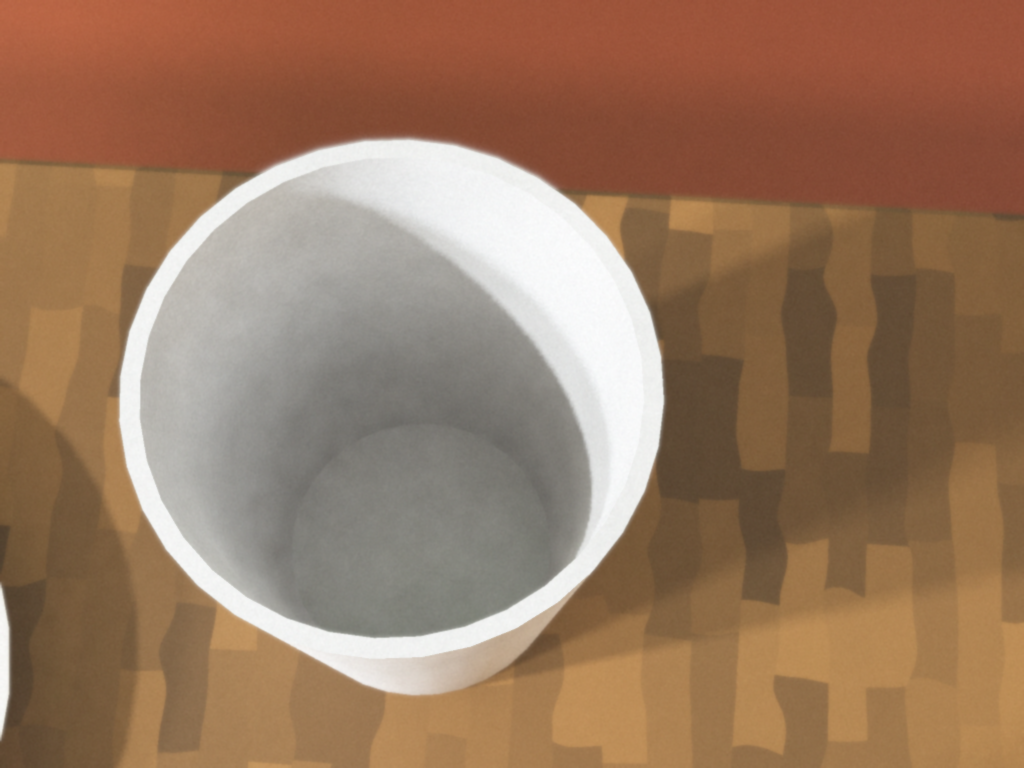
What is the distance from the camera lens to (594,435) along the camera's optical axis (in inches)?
14.11

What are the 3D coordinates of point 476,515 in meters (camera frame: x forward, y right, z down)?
(0.417, -0.007, 0.026)

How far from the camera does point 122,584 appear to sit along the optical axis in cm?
41.7

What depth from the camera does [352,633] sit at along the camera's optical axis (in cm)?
41.0

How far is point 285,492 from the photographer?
405 millimetres

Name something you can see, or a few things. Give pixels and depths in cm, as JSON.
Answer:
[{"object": "cup", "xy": [393, 407], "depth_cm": 41.4}]

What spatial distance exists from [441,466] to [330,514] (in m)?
0.024

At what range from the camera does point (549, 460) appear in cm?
39.9

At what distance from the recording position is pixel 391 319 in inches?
14.90

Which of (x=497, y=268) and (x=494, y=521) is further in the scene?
(x=494, y=521)

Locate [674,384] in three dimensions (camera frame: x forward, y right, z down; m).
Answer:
(0.430, 0.034, 0.000)

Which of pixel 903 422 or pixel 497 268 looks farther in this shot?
pixel 903 422

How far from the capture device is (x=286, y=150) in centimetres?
116.0

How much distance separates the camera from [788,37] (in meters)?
1.181

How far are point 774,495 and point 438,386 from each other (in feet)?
0.240

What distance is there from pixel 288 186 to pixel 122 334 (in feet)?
0.386

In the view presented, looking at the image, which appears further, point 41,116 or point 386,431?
point 41,116

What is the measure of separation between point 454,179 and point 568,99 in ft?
2.787
